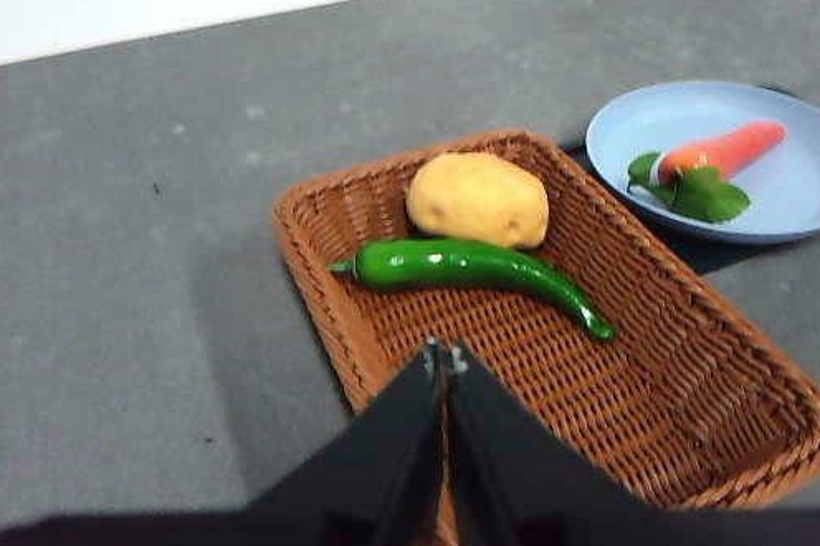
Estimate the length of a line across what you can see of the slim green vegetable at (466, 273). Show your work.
Actual size ≈ 14.0 cm
Edges: (358, 250), (589, 301)
Apparent size = √((589 - 358)² + (301 - 250)²) = 237 px
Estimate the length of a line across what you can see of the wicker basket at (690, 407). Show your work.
Actual size ≈ 30.0 cm
Edges: (275, 218), (819, 389)
Apparent size = √((819 - 275)² + (389 - 218)²) = 570 px
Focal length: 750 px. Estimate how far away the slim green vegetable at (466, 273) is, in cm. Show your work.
Depth = focal length · actual size / apparent size = 750 · 14.0 / 237 = 44.3 cm
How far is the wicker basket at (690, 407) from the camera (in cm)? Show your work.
Depth = focal length · actual size / apparent size = 750 · 30.0 / 570 = 39.5 cm
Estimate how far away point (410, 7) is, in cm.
81.9
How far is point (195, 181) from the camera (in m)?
0.58
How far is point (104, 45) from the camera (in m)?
0.76
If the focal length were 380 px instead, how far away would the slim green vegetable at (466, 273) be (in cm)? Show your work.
Depth = focal length · actual size / apparent size = 380 · 14.0 / 237 = 22.4 cm
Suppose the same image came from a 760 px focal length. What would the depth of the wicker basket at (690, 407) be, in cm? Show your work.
Depth = focal length · actual size / apparent size = 760 · 30.0 / 570 = 40.0 cm
